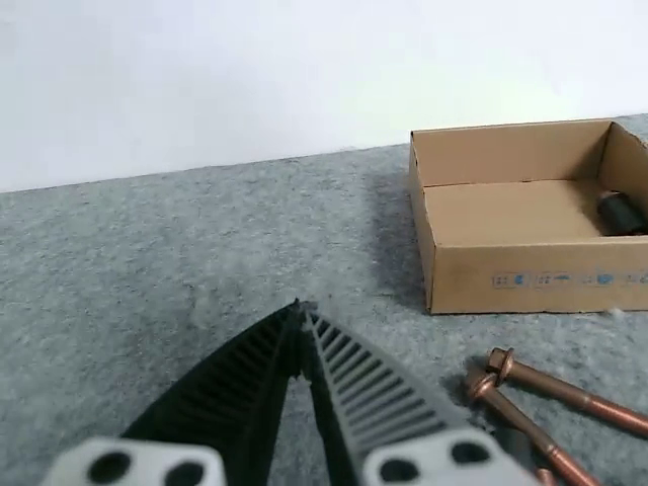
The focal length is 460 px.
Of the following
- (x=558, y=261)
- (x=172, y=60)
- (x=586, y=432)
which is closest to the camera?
(x=586, y=432)

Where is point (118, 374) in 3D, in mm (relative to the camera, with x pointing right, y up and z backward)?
(-119, -75, -265)

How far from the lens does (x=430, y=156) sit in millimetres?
362

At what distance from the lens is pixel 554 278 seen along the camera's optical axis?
0.805ft

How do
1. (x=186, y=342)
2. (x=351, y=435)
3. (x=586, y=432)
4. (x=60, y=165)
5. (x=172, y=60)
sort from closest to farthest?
1. (x=351, y=435)
2. (x=586, y=432)
3. (x=186, y=342)
4. (x=172, y=60)
5. (x=60, y=165)

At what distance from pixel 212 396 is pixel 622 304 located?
0.246m

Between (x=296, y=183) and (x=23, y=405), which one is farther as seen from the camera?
(x=296, y=183)

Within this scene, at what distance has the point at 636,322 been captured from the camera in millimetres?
251

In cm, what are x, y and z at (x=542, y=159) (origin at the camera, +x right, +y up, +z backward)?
(17.1, 6.6, -35.9)

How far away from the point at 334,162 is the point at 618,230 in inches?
9.44

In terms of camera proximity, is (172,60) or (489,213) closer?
(489,213)

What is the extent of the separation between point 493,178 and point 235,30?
0.250 metres

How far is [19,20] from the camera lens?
37.7cm

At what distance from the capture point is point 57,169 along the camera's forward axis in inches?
18.13

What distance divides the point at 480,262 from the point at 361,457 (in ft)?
0.599

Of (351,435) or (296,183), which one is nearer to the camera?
(351,435)

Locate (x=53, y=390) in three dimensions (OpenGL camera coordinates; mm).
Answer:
(-155, -84, -261)

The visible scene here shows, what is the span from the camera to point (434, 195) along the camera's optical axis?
14.54 inches

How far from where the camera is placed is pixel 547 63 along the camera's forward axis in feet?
1.377

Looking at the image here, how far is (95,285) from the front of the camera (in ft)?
1.096

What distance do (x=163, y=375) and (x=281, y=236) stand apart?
0.137 meters

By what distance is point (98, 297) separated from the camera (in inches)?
12.68

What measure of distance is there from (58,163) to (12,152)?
42 mm
